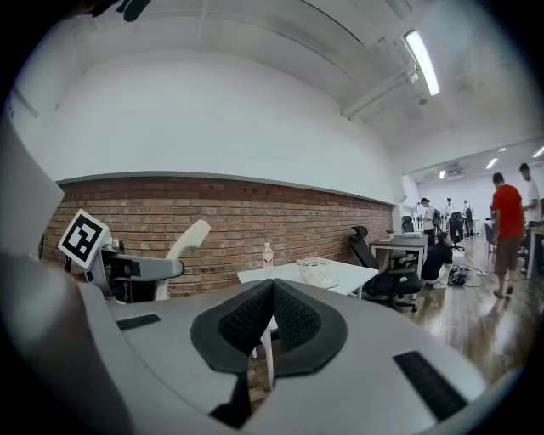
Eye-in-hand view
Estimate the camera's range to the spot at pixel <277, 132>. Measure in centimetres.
99.5cm
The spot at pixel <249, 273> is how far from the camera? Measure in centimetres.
87.5cm
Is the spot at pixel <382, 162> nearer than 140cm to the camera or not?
no
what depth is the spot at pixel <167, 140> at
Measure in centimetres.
62.3cm
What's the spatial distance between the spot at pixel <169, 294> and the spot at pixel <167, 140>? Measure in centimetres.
104.3cm
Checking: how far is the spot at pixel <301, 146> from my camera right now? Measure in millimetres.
1093mm
